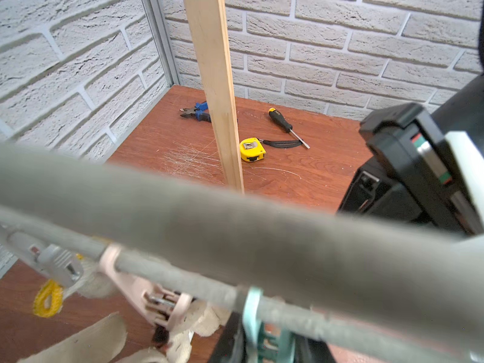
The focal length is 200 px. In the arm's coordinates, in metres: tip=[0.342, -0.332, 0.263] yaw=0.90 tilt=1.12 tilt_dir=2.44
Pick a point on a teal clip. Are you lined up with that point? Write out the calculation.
Teal clip: pixel (269, 347)
Going straight down, the gripper lands at: (272, 302)
Gap right in the image ≈ -0.003 m
Gap up in the image ≈ -0.016 m
Image right, in the arm's axes = (cos(yaw), sin(yaw)) = (cos(0.90), sin(0.90)) = (0.622, 0.783)
Image up, in the arm's axes = (-sin(yaw), cos(yaw)) = (-0.783, 0.622)
Move = gap right × image right + gap up × image up = -0.003 × (0.622, 0.783) + (-0.016) × (-0.783, 0.622) = (0.011, -0.012) m
Goal = tip + move = (0.342, -0.332) + (0.011, -0.012) = (0.353, -0.344) m
Length of the move = √(0.011² + (-0.012)²) = 0.016 m
Lined up (within 0.02 m)? 0.016 < 0.02, so yes
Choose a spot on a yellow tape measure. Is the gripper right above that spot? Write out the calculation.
Yellow tape measure: pixel (253, 152)
Going straight down, the gripper lands at: (272, 302)
Gap right in the image ≈ -0.031 m
Gap up in the image ≈ 0.327 m
Image right, in the arm's axes = (cos(yaw), sin(yaw)) = (cos(0.90), sin(0.90)) = (0.622, 0.783)
Image up, in the arm's axes = (-sin(yaw), cos(yaw)) = (-0.783, 0.622)
Move = gap right × image right + gap up × image up = -0.031 × (0.622, 0.783) + 0.327 × (-0.783, 0.622) = (-0.275, 0.179) m
Goal = tip + move = (0.342, -0.332) + (-0.275, 0.179) = (0.067, -0.153) m
Length of the move = √((-0.275)² + 0.179²) = 0.328 m
Lined up (within 0.02 m)? 0.328 ≥ 0.02, so no
